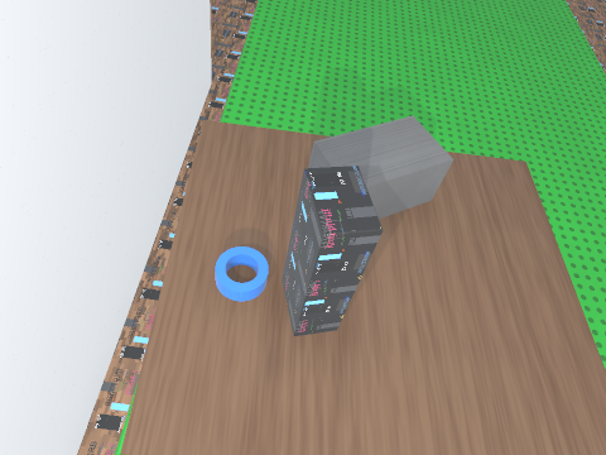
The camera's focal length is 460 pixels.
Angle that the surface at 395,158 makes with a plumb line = 90 deg
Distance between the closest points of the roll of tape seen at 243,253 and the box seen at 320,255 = 15mm
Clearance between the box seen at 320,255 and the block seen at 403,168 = 58mm
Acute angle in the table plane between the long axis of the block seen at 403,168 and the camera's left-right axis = 28 deg
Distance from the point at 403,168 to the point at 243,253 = 188mm
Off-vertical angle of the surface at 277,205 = 90 deg
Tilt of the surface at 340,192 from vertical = 90 deg
